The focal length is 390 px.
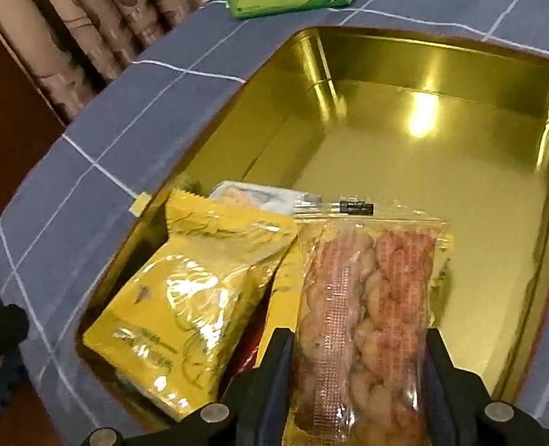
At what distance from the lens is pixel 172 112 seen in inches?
12.75

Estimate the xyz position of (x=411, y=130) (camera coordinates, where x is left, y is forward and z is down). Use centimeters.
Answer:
(-8.0, 21.6, -5.7)

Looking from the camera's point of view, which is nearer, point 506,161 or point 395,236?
point 395,236

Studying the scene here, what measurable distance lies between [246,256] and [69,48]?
799 millimetres

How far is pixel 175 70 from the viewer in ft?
1.224

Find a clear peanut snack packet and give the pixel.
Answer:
(367, 305)

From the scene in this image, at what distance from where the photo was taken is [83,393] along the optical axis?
20.1 cm

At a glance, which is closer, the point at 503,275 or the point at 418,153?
the point at 503,275

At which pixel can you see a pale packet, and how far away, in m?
(257, 196), 0.190 m

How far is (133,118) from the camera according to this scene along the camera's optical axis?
0.348m

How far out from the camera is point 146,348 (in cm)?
14.9

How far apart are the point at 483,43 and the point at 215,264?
7.03 inches

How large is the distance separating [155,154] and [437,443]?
11.06 inches

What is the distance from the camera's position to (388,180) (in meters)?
0.202

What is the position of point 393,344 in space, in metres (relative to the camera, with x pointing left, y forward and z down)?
(-0.032, 0.099, 0.034)

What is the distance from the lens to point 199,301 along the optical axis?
0.148 metres

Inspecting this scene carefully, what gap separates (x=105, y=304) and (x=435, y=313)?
0.510 feet

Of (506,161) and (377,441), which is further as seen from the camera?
(506,161)

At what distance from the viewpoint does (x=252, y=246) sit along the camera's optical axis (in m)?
0.161
